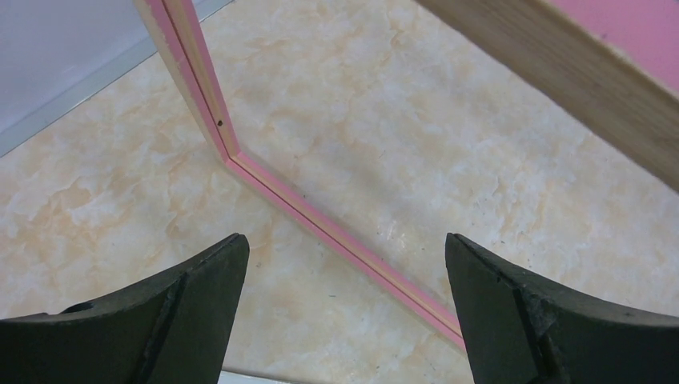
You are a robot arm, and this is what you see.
Query: What's the distance from my viewpoint to point 303,341, in millimetres?
Result: 349 mm
Query: What's the distance from my viewpoint to point 132,355, in millimetres?
Result: 67 mm
Query: What's the distance from my viewpoint to point 490,343, in millimetres?
Result: 100 mm
Query: What's the distance from my viewpoint to point 255,200, in millimetres?
Result: 376 mm
Query: What's the distance from my viewpoint to point 79,164, in millimetres?
Result: 358 mm
